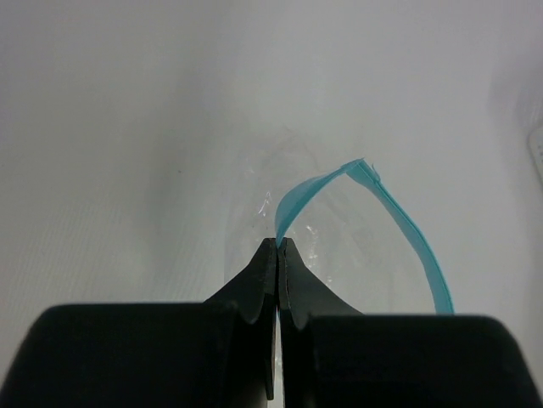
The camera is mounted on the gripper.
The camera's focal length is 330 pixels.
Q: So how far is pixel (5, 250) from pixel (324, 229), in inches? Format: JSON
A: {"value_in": 11.0}
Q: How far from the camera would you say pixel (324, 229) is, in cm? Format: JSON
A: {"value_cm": 34.5}
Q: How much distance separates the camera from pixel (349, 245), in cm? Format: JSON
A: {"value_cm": 35.2}
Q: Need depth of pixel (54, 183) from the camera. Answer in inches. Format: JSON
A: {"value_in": 10.9}
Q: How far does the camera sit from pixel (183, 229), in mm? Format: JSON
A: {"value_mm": 305}
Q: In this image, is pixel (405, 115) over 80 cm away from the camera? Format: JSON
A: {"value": false}
